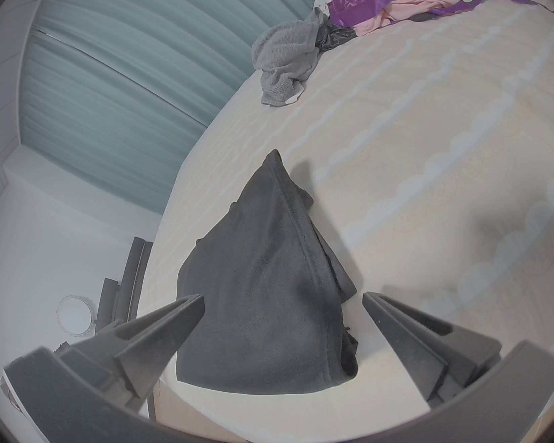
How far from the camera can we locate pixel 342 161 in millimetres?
162

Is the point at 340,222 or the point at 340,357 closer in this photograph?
the point at 340,357

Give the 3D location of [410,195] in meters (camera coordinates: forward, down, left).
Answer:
(0.106, -0.018, -0.097)

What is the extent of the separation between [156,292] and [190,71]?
1.527 meters

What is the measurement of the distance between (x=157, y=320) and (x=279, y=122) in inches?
12.84

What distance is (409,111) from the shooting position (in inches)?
4.69

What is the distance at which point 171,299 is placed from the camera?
0.381 metres

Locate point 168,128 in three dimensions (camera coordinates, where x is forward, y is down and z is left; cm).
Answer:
(135.0, -86.9, 103.4)

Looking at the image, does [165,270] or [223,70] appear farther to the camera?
[223,70]

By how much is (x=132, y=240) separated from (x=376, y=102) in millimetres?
2816

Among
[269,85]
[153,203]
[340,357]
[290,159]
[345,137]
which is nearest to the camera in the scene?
[340,357]

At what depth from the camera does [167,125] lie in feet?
4.342

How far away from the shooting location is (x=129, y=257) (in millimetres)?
1814

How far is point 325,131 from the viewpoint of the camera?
0.639 ft

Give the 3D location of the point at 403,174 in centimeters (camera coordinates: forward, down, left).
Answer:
(11.3, -3.6, -9.9)

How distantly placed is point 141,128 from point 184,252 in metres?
1.682

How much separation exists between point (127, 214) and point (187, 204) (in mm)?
2234

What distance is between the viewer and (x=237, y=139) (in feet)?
1.422

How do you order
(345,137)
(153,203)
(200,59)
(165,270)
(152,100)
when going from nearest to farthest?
(345,137)
(165,270)
(200,59)
(152,100)
(153,203)

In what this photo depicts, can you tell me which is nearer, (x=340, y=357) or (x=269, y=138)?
(x=340, y=357)

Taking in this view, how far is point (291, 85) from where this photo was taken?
0.870 ft

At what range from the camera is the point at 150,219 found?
2.190m

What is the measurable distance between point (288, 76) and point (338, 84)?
0.108 meters
